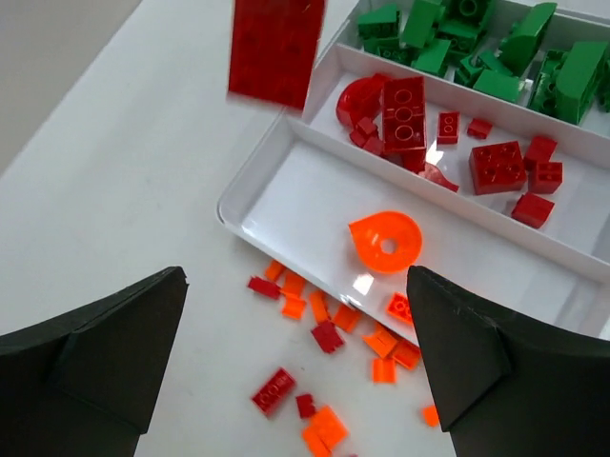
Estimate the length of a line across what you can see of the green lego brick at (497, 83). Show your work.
Physical span ~ 3.1 cm
Endpoints: (478, 78), (520, 91)
Apparent span = sqrt((520 - 478)**2 + (91 - 78)**2) = 44 px
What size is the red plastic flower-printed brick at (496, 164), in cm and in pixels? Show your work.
Physical span ~ 3.5 cm
Endpoints: (493, 145), (501, 192)
Apparent span = sqrt((501 - 493)**2 + (192 - 145)**2) = 48 px
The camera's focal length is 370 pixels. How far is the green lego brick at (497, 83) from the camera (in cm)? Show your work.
Depth = focal length * physical span / apparent span = 370 * 3.1 / 44 = 26.1 cm
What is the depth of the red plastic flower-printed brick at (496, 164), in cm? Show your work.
Depth = focal length * physical span / apparent span = 370 * 3.5 / 48 = 27.0 cm
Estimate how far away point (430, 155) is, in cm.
30.2
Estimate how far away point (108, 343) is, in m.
0.095
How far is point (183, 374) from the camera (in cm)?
30.5
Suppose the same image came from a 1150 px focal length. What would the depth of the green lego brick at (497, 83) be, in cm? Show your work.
Depth = focal length * physical span / apparent span = 1150 * 3.1 / 44 = 81.0 cm
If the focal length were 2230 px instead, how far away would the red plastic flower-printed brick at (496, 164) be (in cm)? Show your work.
Depth = focal length * physical span / apparent span = 2230 * 3.5 / 48 = 162.6 cm
